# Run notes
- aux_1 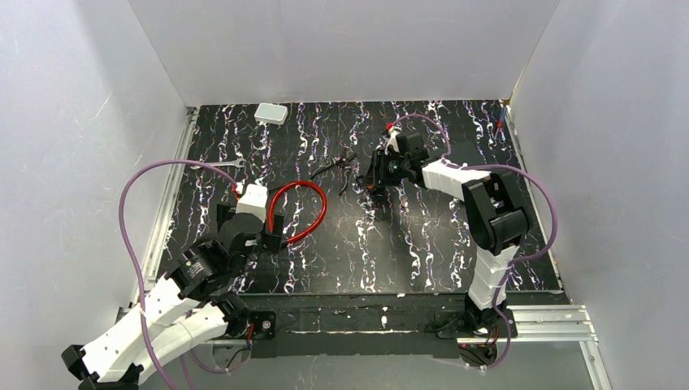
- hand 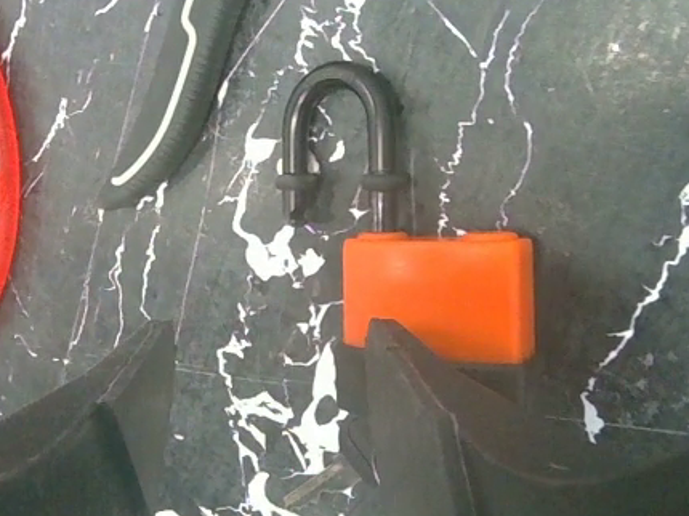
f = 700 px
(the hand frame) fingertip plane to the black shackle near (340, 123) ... 5.3 centimetres
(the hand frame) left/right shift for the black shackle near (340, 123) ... 2.4 centimetres to the right
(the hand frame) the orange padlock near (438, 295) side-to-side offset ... 4.1 centimetres to the right
